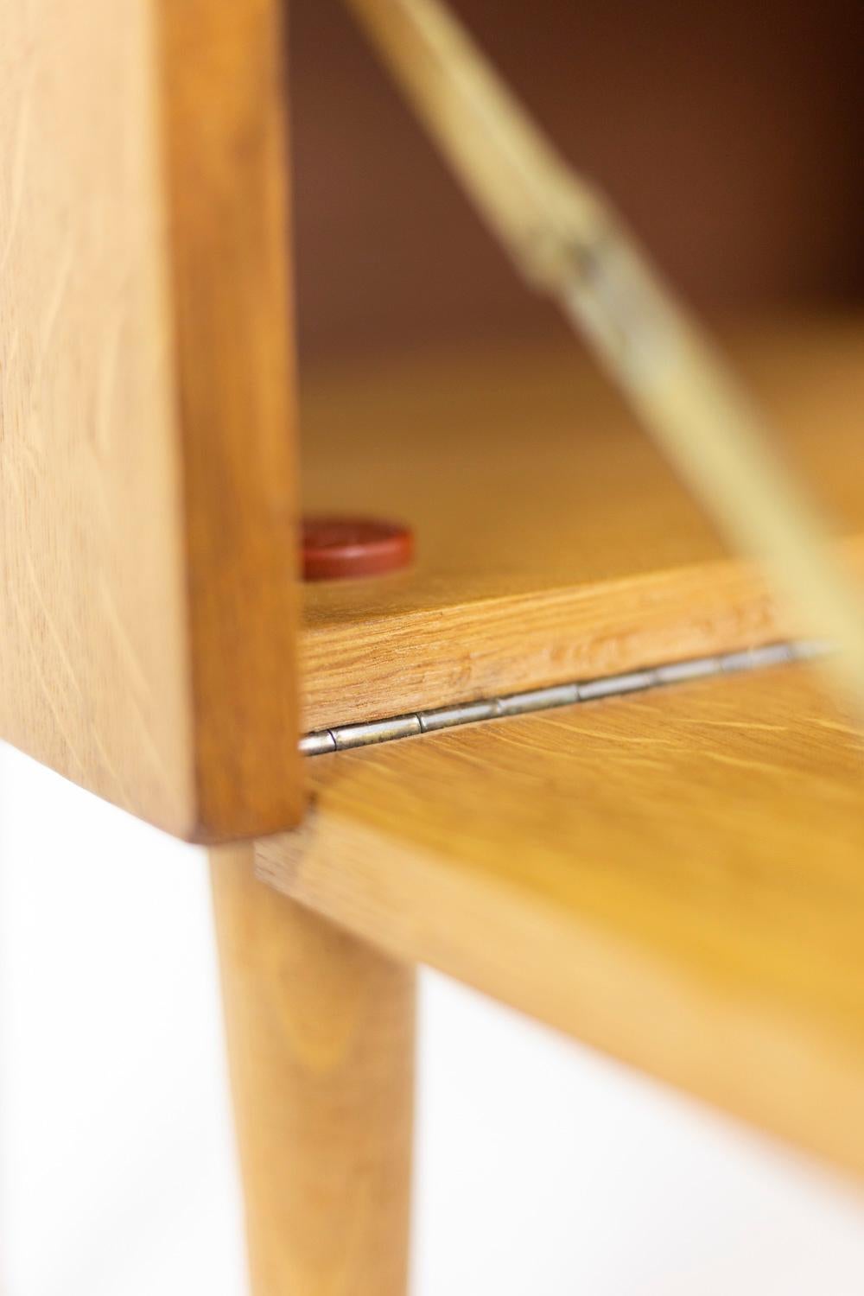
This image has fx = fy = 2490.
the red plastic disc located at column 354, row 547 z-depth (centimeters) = 55.3
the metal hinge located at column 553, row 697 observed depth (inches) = 19.5
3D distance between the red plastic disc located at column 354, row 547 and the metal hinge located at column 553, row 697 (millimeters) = 77
